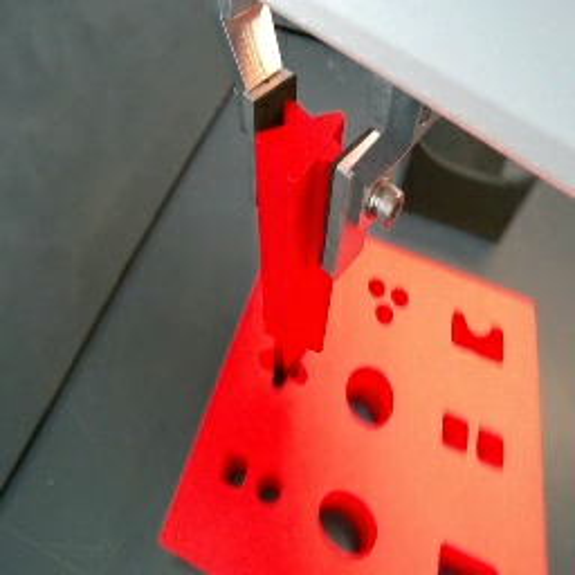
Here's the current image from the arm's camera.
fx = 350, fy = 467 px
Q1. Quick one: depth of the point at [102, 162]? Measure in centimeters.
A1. 34.6 centimeters

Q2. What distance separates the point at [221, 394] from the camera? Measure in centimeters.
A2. 25.6 centimeters

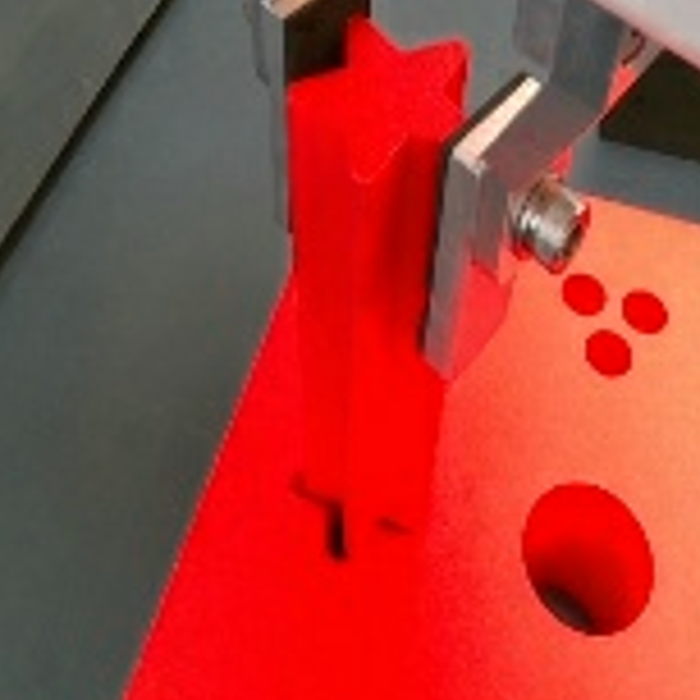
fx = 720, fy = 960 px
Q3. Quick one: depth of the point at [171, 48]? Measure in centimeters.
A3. 39.4 centimeters

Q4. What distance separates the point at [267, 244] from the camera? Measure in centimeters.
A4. 32.1 centimeters

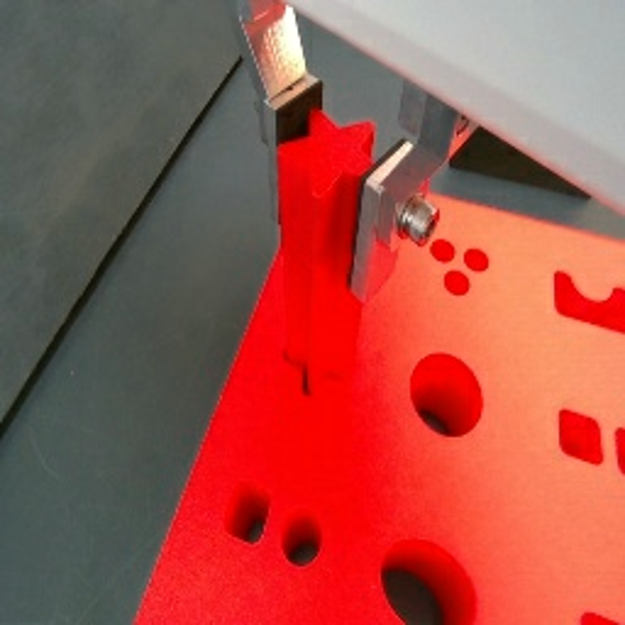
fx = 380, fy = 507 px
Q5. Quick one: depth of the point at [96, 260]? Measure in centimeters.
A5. 28.8 centimeters

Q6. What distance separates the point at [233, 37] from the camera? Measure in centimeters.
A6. 43.2 centimeters

